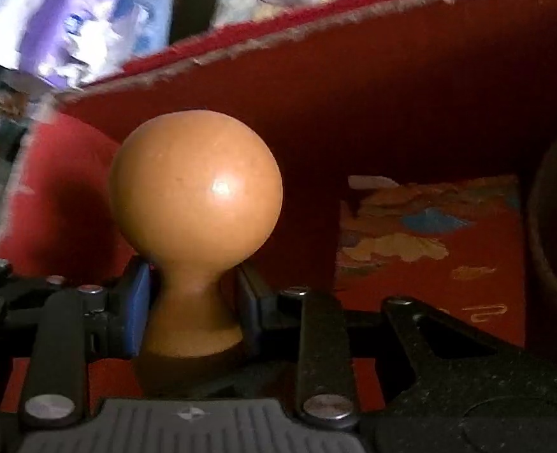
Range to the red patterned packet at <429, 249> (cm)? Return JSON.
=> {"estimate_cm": 18.7}
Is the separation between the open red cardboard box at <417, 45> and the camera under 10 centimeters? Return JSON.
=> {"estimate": false}
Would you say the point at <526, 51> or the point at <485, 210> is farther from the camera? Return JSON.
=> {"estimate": "point at <485, 210>"}
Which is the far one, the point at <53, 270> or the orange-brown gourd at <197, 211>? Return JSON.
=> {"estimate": "point at <53, 270>"}
